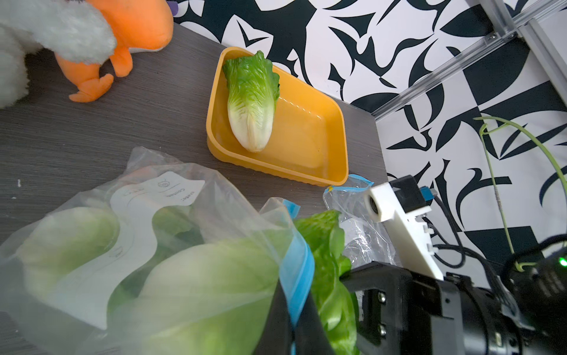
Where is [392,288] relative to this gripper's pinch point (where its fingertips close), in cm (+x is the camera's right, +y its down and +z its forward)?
(7.7, 3.2, 5.2)

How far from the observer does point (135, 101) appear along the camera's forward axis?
0.351 metres

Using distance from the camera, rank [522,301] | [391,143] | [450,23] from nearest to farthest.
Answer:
1. [522,301]
2. [450,23]
3. [391,143]

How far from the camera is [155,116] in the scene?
14.27 inches

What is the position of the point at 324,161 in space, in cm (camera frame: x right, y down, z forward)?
(10.0, -2.4, 55.0)

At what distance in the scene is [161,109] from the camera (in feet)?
1.218

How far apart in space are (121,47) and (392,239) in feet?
1.505

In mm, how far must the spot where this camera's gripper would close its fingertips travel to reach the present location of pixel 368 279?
89

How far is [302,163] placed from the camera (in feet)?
1.693

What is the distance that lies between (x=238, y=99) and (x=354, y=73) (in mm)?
462

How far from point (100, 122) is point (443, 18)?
79.4 cm

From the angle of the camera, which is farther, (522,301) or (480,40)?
(480,40)

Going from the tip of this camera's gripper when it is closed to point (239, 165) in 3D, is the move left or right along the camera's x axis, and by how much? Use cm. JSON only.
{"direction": "left", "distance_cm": 10.2}

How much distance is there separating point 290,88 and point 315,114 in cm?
11.2

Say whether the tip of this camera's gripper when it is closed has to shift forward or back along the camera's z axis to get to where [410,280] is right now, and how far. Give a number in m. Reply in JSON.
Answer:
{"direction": "forward", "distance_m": 0.055}

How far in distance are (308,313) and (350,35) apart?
63.2 cm

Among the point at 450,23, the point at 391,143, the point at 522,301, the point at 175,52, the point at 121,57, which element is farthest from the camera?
the point at 391,143

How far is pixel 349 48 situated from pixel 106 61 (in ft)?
1.851

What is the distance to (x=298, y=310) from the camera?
69 mm

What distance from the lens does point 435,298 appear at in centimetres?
13.3

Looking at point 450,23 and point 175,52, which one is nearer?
point 175,52

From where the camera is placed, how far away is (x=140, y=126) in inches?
13.51

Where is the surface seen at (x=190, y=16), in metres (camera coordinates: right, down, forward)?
(-0.221, -0.322, 0.442)

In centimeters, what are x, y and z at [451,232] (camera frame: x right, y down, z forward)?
(49.5, 17.8, 60.5)

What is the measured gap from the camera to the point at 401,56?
2.042 feet

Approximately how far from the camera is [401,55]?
2.021 feet

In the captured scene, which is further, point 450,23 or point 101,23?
point 450,23
